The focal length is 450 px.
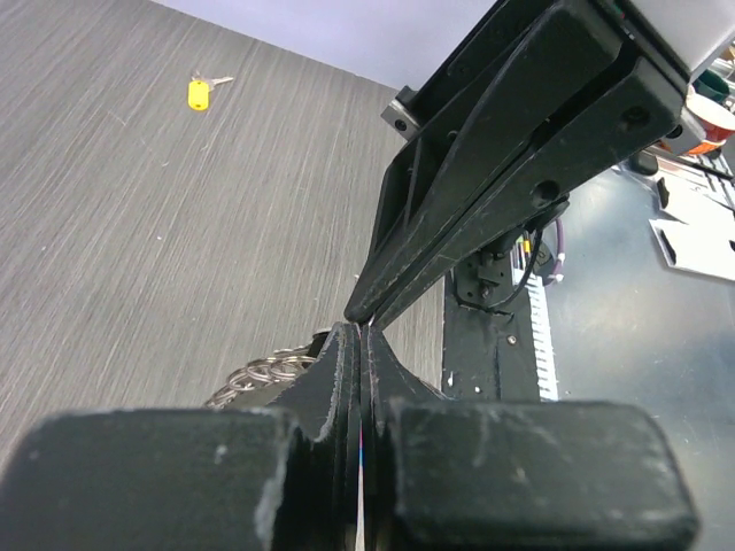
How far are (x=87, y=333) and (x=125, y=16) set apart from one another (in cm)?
44.8

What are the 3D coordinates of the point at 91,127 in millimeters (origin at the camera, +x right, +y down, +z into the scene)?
(-287, -156, 463)

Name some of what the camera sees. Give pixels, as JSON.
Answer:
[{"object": "rings", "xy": [260, 373]}]

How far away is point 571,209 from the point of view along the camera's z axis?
63.1cm

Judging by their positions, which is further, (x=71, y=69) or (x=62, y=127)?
(x=71, y=69)

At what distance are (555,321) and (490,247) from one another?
112 mm

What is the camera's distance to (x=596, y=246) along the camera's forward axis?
1.988 ft

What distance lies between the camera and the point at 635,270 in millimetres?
601

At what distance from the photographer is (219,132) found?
0.513 m

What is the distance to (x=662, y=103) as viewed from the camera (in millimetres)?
126

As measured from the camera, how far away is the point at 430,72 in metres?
0.681

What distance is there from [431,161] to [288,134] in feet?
1.322

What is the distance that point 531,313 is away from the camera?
0.503m

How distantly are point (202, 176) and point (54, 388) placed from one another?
244 mm

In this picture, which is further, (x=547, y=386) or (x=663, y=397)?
(x=663, y=397)

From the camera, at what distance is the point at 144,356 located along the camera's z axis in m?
0.357

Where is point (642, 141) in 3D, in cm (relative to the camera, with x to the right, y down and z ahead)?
(8.2, -4.1, 13.3)

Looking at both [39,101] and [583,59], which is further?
[39,101]
